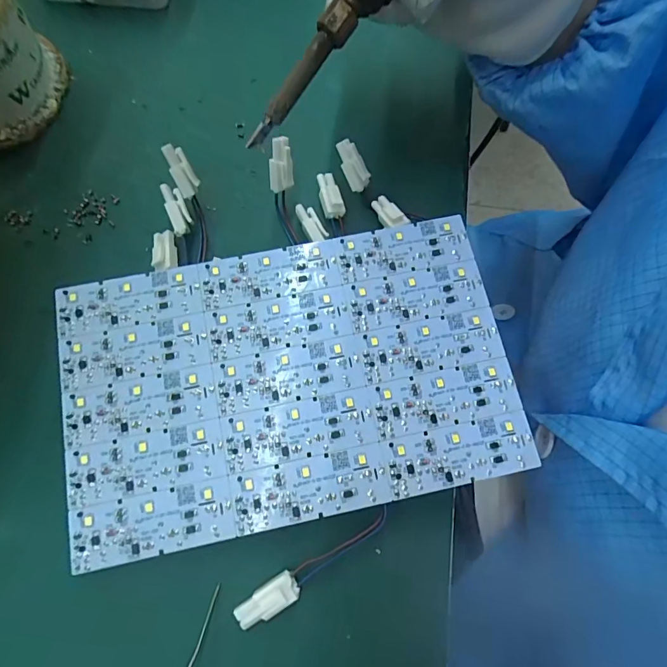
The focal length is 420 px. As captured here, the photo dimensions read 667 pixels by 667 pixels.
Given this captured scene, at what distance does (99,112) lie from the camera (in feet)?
0.82

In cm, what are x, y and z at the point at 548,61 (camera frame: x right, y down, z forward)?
(11.1, -14.1, 21.6)

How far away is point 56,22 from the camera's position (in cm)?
27.1

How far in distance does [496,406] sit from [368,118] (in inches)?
7.92

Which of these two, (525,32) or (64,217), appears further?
(64,217)

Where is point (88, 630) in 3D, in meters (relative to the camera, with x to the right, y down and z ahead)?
(-0.112, 0.136, 0.192)

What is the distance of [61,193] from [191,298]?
11.0cm

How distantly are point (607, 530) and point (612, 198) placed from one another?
0.562 ft

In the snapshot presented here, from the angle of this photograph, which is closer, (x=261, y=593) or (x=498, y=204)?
(x=261, y=593)

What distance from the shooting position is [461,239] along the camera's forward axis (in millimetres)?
200

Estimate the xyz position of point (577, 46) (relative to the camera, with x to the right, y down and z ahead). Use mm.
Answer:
(118, -138, 201)

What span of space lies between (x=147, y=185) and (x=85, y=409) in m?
0.13

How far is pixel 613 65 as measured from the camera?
0.614ft

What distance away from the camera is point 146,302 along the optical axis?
19.0cm

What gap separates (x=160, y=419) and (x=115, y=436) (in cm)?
1.9

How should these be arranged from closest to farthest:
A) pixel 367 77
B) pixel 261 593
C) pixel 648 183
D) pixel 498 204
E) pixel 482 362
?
1. pixel 261 593
2. pixel 482 362
3. pixel 648 183
4. pixel 367 77
5. pixel 498 204

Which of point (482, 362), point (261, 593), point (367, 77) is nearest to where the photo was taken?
point (261, 593)

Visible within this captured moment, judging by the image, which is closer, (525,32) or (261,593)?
(261,593)

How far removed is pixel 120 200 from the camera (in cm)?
23.0

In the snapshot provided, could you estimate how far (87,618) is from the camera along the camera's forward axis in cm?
19.5

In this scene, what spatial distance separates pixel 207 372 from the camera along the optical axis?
183mm

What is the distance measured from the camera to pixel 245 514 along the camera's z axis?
168 millimetres

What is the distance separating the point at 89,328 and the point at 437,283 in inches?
6.28
